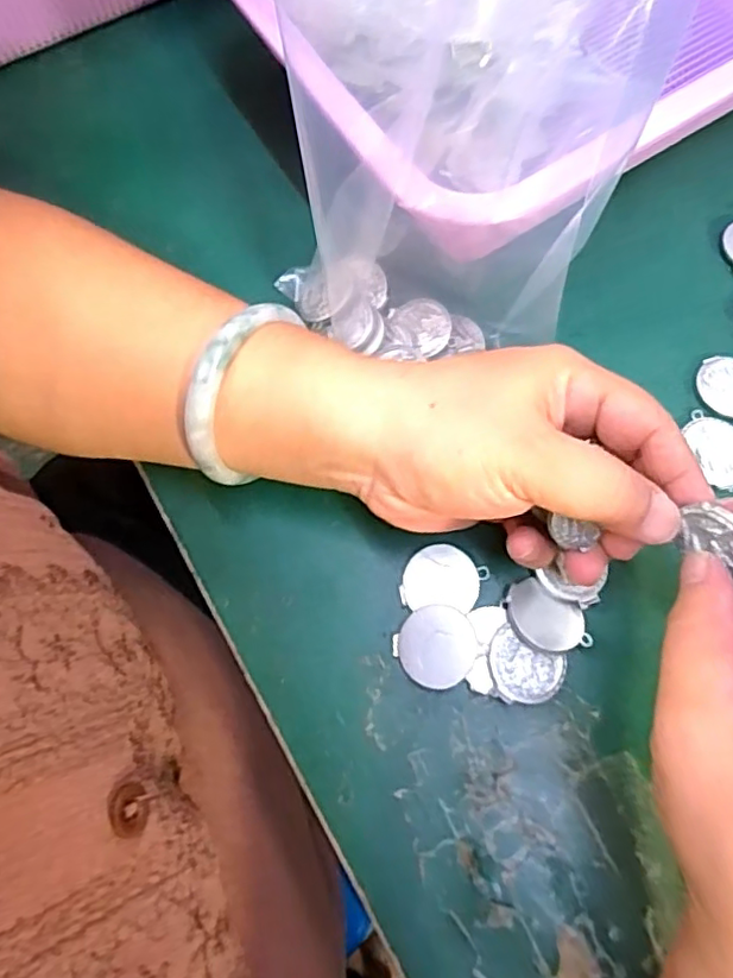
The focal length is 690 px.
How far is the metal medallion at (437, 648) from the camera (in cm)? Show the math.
Endpoints: (437, 604), (437, 691)
Actual span: about 3.2 cm
Span in the image = 691 - 604 = 87 px
Depth = focal length * actual span / span in the image = 690 * 3.2 / 87 = 25.4 cm
